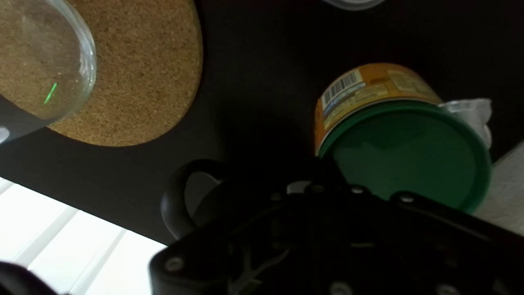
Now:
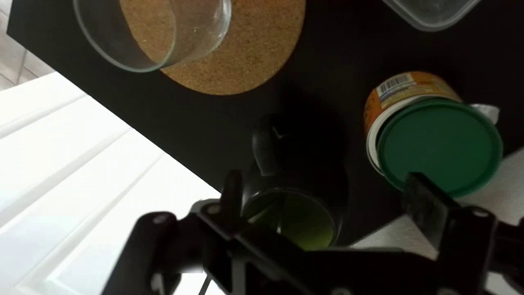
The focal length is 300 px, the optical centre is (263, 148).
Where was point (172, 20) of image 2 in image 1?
[40, 68]
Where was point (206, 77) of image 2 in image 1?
[110, 128]
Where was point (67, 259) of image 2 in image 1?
out of view
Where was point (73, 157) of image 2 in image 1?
[48, 223]
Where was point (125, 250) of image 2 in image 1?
on the gripper
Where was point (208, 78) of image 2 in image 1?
[112, 128]
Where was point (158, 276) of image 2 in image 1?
on the gripper
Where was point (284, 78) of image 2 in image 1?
[204, 109]
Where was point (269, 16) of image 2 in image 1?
[155, 36]
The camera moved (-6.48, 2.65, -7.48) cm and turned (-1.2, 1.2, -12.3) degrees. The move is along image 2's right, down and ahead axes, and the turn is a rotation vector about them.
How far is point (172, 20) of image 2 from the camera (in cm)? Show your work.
In image 1: (40, 68)
Lens distortion: small
Without the rotation = (40, 68) rotated by (1.2, -1.2, 12.3) degrees = (52, 12)
Shift in x = 52 - 172 = -120 px
Pixels from centre = 52 - 263 = -211 px
Depth = (focal length * move right - pixels from centre * move ahead) / shift = (300 * (-6.48) - (-211) * (-7.48)) / (-120) = (-1944 - 1578.28) / (-120) = -3522.28 / (-120) = 29.4 cm
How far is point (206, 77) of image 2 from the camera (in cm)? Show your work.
In image 1: (110, 128)
Lens distortion: small
Without the rotation = (110, 128) rotated by (1.2, -1.2, 12.3) degrees = (110, 88)
Shift in x = 110 - 206 = -96 px
Pixels from centre = 110 - 263 = -153 px
Depth = (focal length * move right - pixels from centre * move ahead) / shift = (300 * (-6.48) - (-153) * (-7.48)) / (-96) = (-1944 - 1144.44) / (-96) = -3088.44 / (-96) = 32.2 cm
